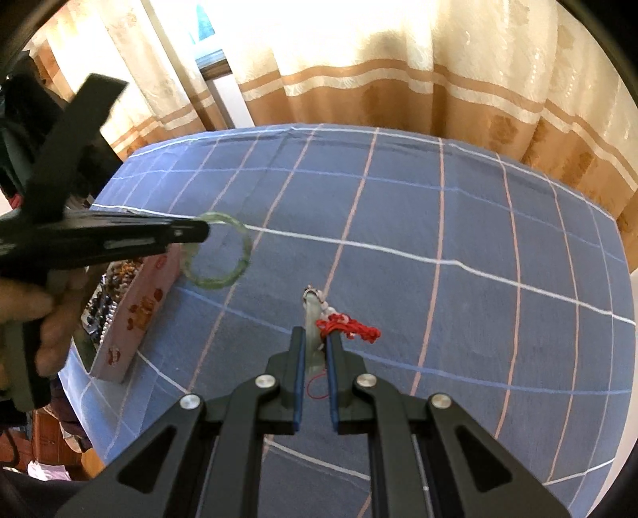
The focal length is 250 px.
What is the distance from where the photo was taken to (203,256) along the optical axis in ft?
0.847

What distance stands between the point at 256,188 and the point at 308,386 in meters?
0.235

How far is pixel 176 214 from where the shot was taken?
1.017 feet

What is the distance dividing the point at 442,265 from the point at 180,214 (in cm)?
33.2

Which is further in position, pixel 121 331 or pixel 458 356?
pixel 121 331

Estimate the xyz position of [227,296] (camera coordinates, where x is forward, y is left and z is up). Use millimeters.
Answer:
(227, 81, -24)

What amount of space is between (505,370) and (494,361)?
0.049 feet

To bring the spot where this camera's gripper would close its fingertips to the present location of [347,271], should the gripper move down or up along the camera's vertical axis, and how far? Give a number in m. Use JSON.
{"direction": "up", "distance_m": 0.036}

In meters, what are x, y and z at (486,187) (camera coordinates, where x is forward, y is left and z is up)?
(0.218, -0.203, 0.098)

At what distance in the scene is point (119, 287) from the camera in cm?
23.3

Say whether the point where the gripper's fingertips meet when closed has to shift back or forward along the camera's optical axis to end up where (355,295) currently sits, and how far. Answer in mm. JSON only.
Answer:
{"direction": "forward", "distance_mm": 70}

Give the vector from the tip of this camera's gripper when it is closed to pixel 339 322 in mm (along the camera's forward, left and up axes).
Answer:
(-11, -13, 11)

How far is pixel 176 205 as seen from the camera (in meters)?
0.320

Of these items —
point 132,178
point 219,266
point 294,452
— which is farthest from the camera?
point 132,178

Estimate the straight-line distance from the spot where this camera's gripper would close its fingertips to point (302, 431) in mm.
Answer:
89

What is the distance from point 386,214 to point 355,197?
0.132 ft

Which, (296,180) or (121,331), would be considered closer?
(121,331)

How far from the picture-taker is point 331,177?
0.270 m

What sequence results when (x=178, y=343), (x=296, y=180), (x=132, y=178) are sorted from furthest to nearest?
(x=132, y=178)
(x=296, y=180)
(x=178, y=343)

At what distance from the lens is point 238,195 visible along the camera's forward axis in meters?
0.292

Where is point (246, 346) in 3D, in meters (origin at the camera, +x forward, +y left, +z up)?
(0.200, 0.057, -0.065)

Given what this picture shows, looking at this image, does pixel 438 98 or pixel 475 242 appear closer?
pixel 475 242

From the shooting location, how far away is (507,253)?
0.182m

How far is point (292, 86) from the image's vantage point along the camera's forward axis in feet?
1.628

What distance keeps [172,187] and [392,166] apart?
0.342m

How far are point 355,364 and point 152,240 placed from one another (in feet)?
0.389

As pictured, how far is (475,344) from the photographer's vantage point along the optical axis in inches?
6.16
